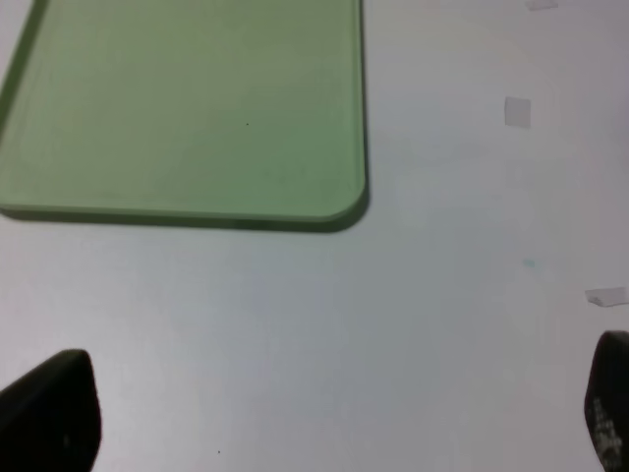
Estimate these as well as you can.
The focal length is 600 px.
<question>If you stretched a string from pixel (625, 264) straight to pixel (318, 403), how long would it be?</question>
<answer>~9.0 inches</answer>
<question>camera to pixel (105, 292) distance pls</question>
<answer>~14.8 inches</answer>
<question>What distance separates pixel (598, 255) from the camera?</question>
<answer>~16.0 inches</answer>
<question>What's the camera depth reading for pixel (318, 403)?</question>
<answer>~13.7 inches</answer>
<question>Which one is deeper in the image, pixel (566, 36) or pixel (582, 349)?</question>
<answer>pixel (566, 36)</answer>
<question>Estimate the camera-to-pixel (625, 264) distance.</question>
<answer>~15.9 inches</answer>
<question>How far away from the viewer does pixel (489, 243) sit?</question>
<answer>~16.0 inches</answer>
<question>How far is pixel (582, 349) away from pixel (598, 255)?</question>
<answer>~2.8 inches</answer>
